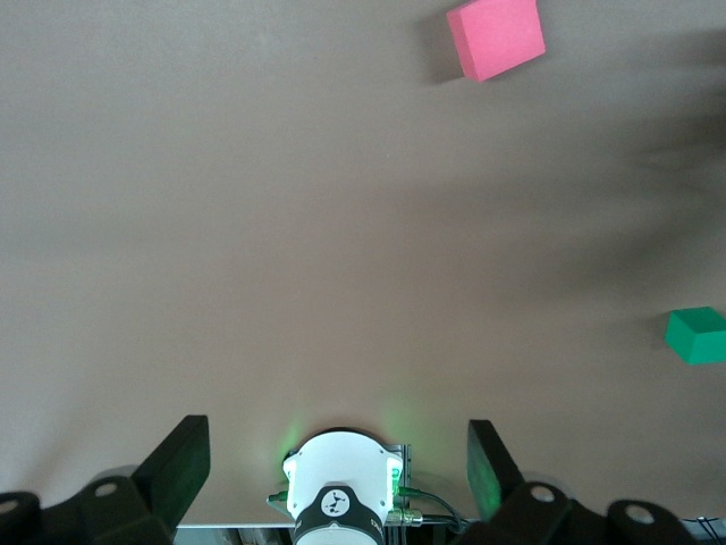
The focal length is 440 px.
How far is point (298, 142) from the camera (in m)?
0.462
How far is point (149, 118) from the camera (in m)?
0.449
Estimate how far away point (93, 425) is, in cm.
66.5
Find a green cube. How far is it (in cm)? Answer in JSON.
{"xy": [697, 329], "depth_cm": 53.1}
